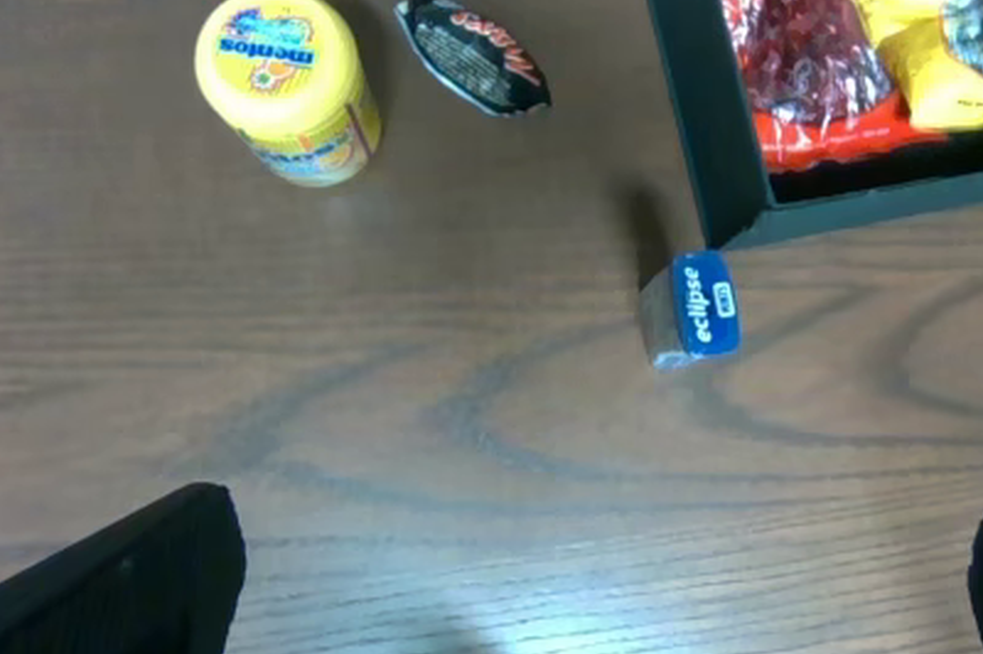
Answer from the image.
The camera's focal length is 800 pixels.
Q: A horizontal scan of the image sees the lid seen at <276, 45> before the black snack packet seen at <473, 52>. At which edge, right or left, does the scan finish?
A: Right
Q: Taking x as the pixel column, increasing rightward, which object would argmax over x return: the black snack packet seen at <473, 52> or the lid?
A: The black snack packet
